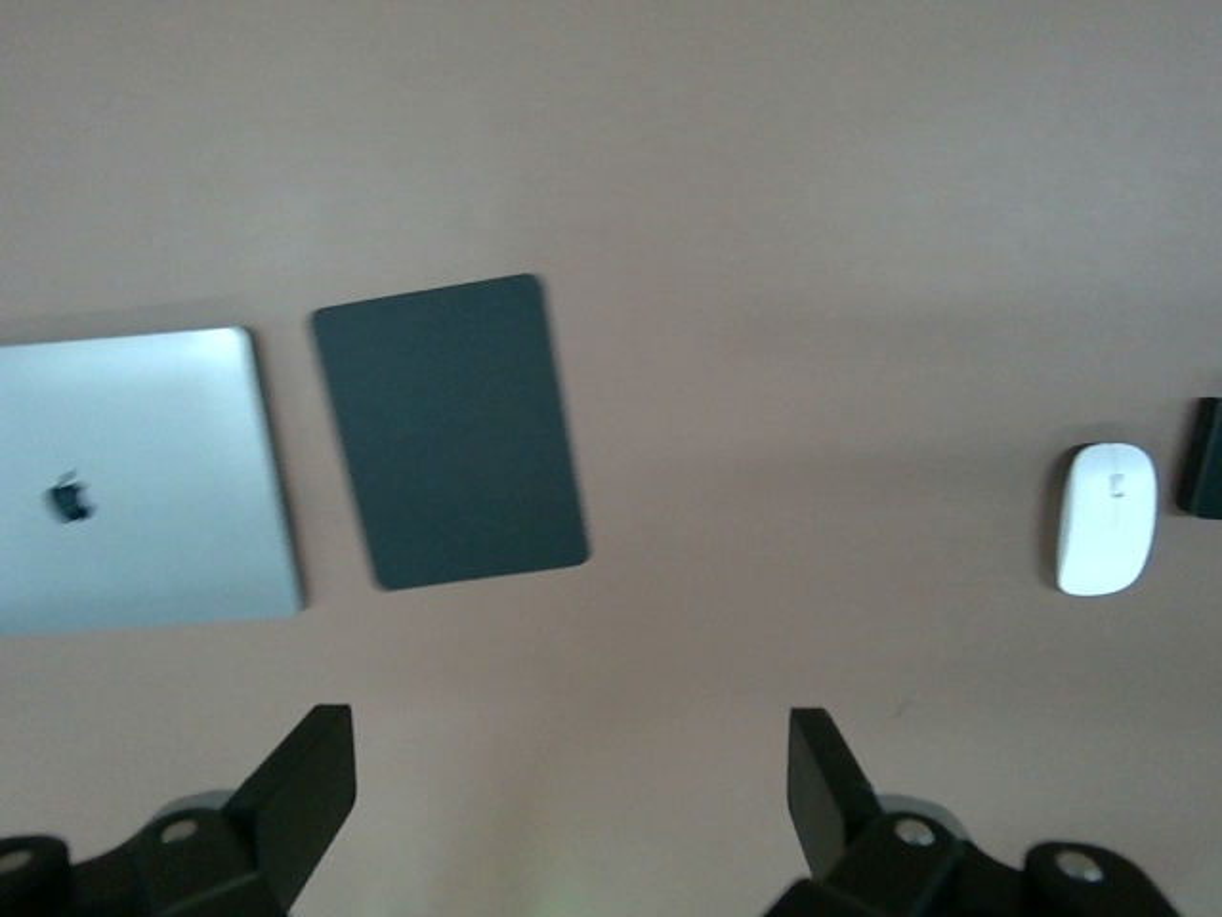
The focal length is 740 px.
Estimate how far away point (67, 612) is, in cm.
55.1
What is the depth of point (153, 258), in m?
0.491
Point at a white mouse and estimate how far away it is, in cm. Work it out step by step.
Position in the image: (1110, 511)
Endpoints: (1101, 595), (1115, 443)
Size in the image = √((1115 - 1101)² + (595 - 443)²) = 153 px
Actual size ≈ 11.1 cm
Distance = focal length · actual size / size in the image = 740 · 11.1 / 153 = 53.7 cm
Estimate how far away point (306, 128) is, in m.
0.470
